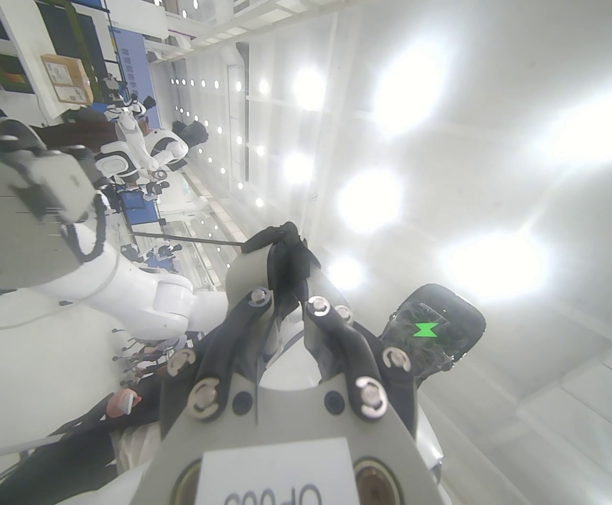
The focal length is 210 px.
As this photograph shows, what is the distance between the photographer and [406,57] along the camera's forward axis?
11.683 ft

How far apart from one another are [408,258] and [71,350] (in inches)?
201.71

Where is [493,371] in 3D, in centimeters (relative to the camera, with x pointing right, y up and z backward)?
(345.2, -209.0, -370.2)

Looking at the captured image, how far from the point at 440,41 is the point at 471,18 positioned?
0.371 metres

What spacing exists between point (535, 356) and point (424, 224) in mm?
2574

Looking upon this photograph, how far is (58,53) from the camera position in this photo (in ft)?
5.998

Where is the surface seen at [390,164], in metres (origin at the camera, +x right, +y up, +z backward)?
(1.858, 1.664, -4.122)

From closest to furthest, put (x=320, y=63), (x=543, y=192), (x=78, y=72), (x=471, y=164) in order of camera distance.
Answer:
(x=78, y=72) < (x=543, y=192) < (x=471, y=164) < (x=320, y=63)

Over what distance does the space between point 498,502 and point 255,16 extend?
1073.3 centimetres

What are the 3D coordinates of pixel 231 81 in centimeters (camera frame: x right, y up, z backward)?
(-185.2, 501.7, -630.8)

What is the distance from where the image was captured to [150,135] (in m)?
1.732

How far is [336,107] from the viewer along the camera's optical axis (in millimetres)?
4601

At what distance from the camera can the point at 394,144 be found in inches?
156.46

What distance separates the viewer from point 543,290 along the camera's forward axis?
123.97 inches

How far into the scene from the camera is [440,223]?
3.804 metres

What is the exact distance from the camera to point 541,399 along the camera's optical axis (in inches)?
127.60

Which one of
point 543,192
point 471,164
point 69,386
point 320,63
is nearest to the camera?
point 69,386

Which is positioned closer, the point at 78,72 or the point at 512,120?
the point at 78,72

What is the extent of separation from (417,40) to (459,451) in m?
7.388

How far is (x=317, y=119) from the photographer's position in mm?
4944

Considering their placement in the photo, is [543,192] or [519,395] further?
[519,395]

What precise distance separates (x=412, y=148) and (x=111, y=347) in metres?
5.626

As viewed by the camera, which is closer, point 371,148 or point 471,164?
point 471,164
